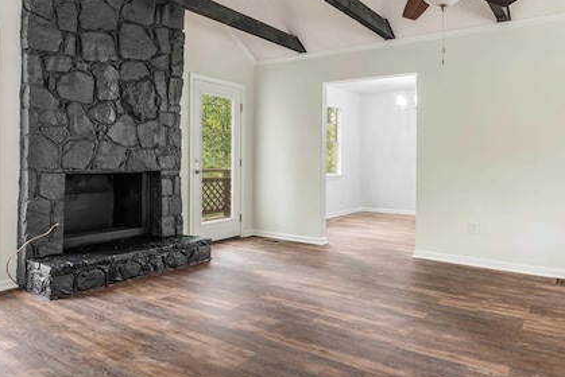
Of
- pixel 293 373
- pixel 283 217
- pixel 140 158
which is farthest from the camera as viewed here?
pixel 283 217

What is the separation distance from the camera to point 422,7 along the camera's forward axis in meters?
3.05

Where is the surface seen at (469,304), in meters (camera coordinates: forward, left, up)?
(3.27, -1.55, -0.95)

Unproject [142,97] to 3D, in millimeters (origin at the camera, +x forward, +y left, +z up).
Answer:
(4601, 1513, 1016)

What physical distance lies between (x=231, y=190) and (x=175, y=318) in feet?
9.70

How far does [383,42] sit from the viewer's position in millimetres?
4885

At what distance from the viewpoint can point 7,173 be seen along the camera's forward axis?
155 inches

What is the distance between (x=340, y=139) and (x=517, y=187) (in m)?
4.60

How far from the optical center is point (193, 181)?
18.0ft

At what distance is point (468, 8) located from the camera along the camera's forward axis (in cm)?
400

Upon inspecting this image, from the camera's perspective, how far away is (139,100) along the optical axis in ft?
15.0

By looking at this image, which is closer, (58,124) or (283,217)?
(58,124)

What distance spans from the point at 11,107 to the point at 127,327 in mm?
2306

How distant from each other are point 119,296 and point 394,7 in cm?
402

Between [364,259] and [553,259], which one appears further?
[364,259]

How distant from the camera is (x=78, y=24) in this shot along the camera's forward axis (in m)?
4.06

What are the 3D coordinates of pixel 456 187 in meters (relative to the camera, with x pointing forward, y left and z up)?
(4.47, -2.00, 0.01)

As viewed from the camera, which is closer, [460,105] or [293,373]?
[293,373]

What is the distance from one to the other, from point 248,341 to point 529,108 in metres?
3.53

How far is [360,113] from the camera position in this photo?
8.93 m

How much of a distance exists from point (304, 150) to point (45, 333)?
3639 mm

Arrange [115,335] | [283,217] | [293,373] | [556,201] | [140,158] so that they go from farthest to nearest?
1. [283,217]
2. [140,158]
3. [556,201]
4. [115,335]
5. [293,373]

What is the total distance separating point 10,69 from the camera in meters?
3.85
